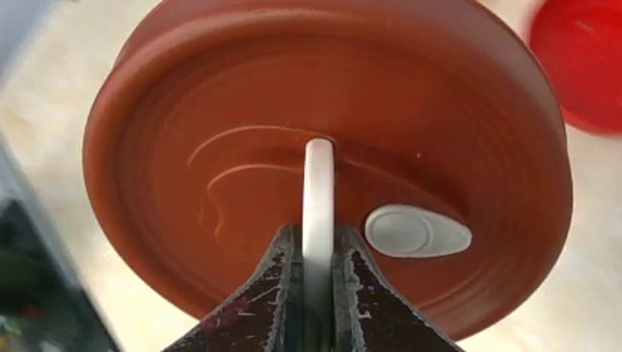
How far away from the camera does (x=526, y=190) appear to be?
0.445ft

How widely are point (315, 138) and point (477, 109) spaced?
0.034m

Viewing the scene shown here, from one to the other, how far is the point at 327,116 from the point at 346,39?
0.019 meters

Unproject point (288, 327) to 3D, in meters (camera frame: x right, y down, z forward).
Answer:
(-0.003, 0.020, 0.088)

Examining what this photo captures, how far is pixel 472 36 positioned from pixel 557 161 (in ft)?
0.107

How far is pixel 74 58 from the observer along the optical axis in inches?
27.51

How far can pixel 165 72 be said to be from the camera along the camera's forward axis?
0.418 ft

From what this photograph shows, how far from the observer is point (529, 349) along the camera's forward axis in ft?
1.320

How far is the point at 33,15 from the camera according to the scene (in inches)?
31.76

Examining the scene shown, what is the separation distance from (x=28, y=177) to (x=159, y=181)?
60.2 centimetres

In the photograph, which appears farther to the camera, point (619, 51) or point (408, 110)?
point (619, 51)

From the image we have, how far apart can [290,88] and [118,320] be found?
0.505m

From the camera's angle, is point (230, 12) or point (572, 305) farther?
point (572, 305)

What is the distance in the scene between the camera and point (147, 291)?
22.52 inches

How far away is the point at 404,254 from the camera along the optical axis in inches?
5.85

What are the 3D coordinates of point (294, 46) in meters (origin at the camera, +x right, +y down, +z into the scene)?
(-0.003, -0.025, 0.123)

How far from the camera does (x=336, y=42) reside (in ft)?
0.397

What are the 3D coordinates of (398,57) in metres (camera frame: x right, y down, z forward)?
(0.017, -0.023, 0.121)

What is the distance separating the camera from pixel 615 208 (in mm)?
393

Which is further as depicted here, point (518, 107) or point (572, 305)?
point (572, 305)

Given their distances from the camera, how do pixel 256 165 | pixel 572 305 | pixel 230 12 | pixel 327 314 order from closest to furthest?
pixel 327 314 → pixel 230 12 → pixel 256 165 → pixel 572 305

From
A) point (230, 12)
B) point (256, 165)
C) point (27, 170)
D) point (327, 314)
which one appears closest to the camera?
point (327, 314)

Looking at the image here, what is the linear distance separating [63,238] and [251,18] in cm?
58.3
